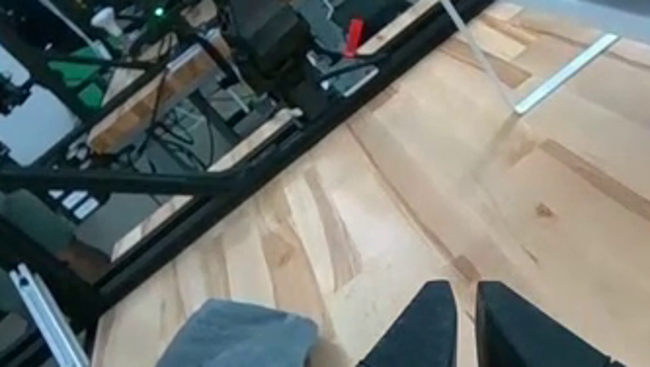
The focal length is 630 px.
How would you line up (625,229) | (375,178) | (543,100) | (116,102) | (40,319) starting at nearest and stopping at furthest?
(625,229), (543,100), (375,178), (40,319), (116,102)

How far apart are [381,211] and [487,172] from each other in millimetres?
106

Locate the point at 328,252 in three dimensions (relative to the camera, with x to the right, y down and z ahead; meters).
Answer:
(0.005, 0.062, 0.573)

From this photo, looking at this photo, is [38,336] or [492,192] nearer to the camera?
[492,192]

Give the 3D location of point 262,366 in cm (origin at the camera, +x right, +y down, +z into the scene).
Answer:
(-3.9, 11.7, 41.2)

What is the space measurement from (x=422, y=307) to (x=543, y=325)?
0.058ft

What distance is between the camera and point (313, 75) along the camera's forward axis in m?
0.766

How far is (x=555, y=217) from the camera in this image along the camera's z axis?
1.374ft

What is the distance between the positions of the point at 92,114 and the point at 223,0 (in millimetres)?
1491

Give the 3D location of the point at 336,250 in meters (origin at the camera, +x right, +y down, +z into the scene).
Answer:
(0.012, 0.060, 0.568)

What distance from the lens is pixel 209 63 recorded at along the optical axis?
1.783 meters

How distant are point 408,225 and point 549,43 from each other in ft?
0.778

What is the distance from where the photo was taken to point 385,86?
2.522 ft

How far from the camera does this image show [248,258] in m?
0.668

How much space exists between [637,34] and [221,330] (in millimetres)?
365

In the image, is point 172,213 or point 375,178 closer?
point 375,178

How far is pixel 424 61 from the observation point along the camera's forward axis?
75.2cm

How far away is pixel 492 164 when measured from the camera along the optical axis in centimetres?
51.1

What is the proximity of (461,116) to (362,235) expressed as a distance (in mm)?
155

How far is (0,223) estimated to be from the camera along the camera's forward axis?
0.751 meters

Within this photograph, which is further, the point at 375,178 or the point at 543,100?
the point at 375,178

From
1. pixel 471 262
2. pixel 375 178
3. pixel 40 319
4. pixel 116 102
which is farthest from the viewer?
pixel 116 102

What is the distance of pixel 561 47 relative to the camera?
0.575 meters
